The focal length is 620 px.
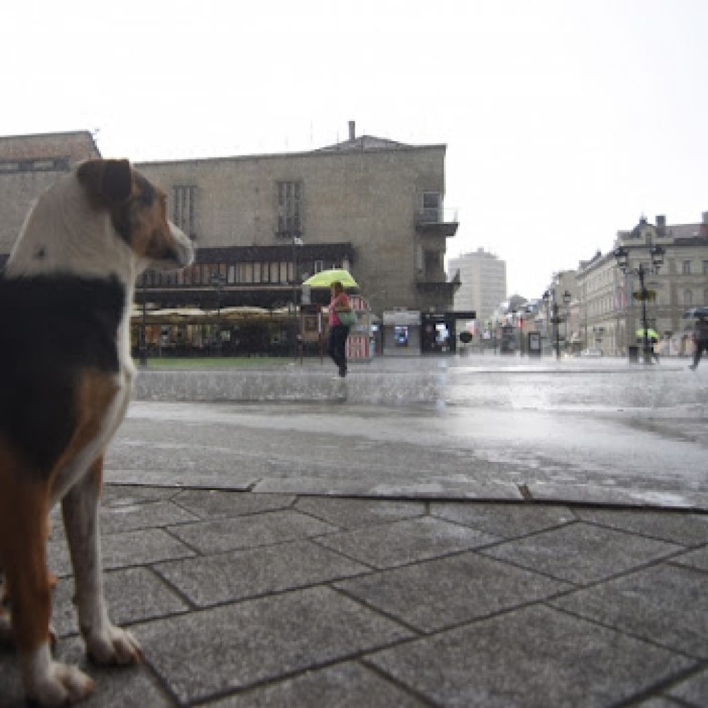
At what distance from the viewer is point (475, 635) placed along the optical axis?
160cm

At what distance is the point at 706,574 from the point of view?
2.04 metres

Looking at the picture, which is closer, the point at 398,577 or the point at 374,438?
the point at 398,577

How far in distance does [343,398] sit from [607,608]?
729 cm

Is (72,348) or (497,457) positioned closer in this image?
(72,348)

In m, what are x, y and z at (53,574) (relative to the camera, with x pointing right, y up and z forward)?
(-0.93, -0.68, 1.92)

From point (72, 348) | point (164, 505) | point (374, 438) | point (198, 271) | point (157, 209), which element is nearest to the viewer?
point (72, 348)

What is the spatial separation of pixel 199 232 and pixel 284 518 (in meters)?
45.2

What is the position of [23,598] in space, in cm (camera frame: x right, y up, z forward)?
(-65, -48, 123)

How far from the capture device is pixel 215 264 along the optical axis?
1729 inches

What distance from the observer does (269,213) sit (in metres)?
45.4

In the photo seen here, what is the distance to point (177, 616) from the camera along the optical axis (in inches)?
67.6

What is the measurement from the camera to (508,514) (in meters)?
2.83

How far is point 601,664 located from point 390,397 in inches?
310

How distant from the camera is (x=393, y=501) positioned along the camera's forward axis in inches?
121

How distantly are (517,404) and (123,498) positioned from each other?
20.1ft

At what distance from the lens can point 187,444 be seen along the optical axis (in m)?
4.93

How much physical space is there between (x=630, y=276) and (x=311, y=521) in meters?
80.6

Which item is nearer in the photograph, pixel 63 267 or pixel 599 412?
pixel 63 267

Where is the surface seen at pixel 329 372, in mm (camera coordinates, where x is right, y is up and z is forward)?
(-629, -470, 15977)

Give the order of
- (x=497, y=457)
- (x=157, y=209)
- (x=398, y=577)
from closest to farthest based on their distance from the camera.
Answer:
(x=157, y=209), (x=398, y=577), (x=497, y=457)

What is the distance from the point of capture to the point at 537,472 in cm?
388

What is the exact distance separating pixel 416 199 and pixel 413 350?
439 inches
